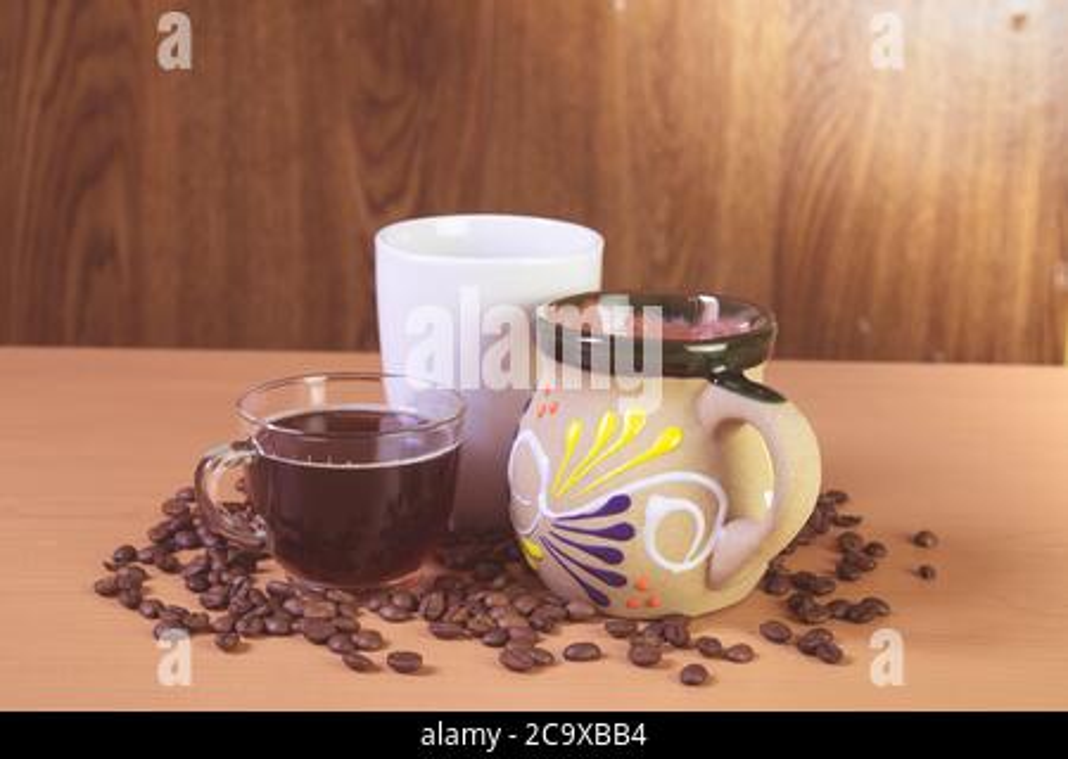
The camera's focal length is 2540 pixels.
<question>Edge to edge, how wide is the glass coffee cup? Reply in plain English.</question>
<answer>Maybe 3.8 in.</answer>
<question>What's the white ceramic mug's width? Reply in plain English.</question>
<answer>Somewhere near 3.4 in.</answer>
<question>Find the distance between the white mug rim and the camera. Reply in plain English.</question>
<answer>Maybe 40.8 in.</answer>
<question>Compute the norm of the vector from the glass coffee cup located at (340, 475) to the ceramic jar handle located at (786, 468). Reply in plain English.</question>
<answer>Close to 6.5 in.</answer>
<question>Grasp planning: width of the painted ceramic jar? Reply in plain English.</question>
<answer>About 4.5 in.</answer>
